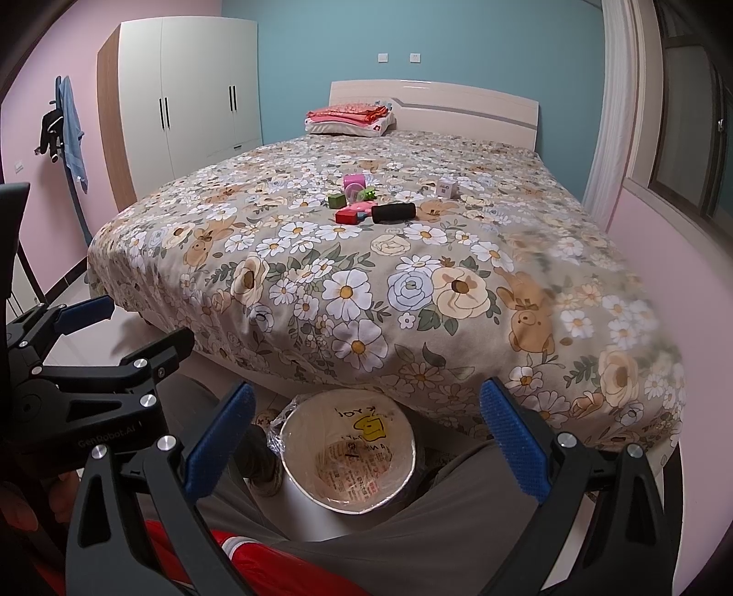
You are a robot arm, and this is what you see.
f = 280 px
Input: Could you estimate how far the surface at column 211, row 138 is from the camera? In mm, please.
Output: Close to 1926 mm.
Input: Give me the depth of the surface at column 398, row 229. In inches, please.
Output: Maybe 19.3 in.
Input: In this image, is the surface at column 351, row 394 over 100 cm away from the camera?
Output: No.
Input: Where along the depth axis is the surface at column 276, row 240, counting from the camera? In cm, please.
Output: 47.8 cm.
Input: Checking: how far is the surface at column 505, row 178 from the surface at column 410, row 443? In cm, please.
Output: Roughly 100.4 cm.
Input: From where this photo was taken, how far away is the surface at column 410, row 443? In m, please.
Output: 0.453 m.
